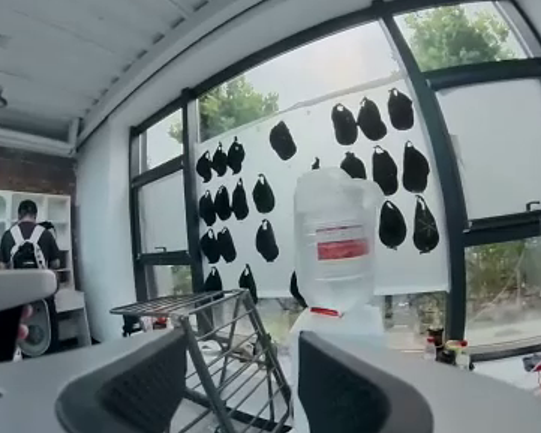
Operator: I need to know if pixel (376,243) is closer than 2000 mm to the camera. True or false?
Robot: true
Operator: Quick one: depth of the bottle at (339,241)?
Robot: roughly 68.3 cm
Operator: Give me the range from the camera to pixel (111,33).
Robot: roughly 126.1 cm
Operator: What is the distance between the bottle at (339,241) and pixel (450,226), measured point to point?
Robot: roughly 72.0 cm
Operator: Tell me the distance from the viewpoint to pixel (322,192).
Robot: roughly 70.2 cm
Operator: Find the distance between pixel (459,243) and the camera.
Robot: roughly 93.5 cm
